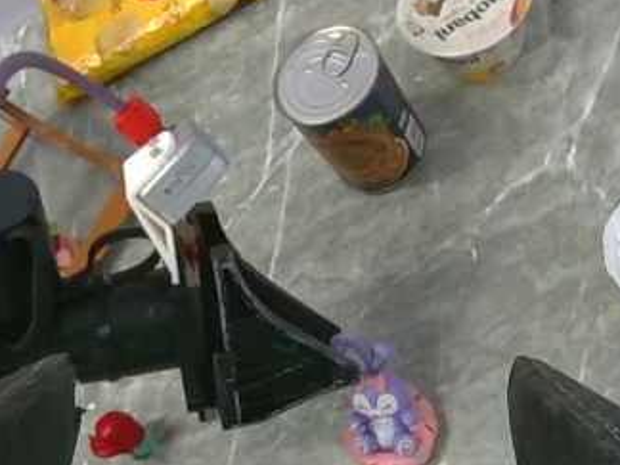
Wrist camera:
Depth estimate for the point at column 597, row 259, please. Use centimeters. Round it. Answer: I'd estimate 48 cm.
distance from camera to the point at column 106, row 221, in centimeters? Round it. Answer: The point at column 106, row 221 sits about 64 cm away.
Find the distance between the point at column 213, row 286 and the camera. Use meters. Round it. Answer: Depth: 0.38 m.
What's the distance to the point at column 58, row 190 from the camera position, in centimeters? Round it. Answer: 71 cm from the camera.
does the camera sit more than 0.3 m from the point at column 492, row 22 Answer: yes
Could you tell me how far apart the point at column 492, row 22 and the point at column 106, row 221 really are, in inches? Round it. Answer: About 14 in, straight-line.
